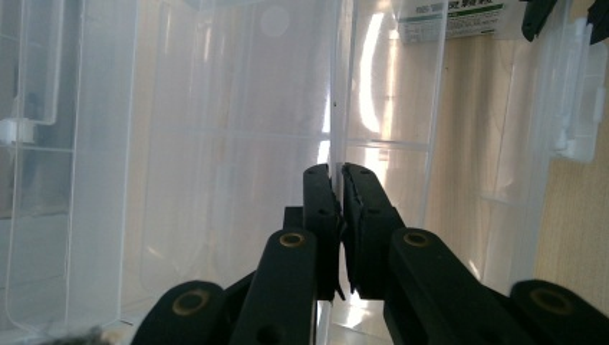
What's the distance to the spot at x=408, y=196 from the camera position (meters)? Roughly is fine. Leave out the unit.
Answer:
0.27
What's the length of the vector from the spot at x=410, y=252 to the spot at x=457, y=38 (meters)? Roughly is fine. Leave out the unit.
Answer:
0.25
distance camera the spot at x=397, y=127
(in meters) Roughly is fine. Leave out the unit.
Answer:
0.27
